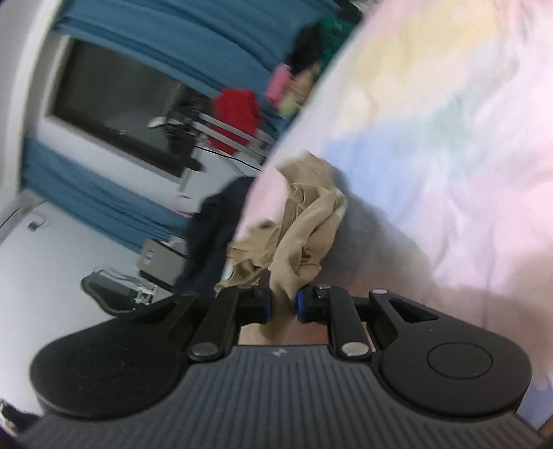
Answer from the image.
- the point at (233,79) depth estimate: 55.4 inches
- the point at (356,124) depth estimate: 16.0 inches
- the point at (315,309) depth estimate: 3.6 inches
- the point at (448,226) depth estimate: 8.3 inches
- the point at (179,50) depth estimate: 49.7 inches
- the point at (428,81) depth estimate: 11.6 inches
